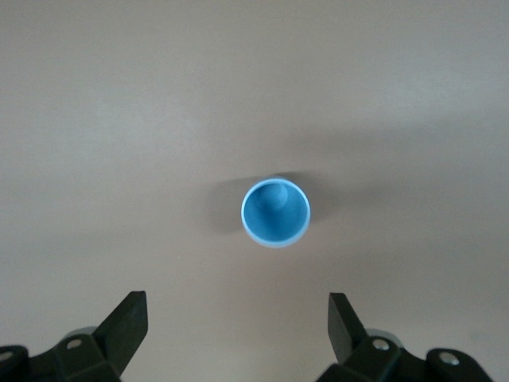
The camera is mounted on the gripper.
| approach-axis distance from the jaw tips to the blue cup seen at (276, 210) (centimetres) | 28.4 |
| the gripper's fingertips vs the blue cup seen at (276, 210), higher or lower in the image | lower |
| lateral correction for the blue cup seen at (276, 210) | right |
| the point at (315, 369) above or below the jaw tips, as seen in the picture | below |
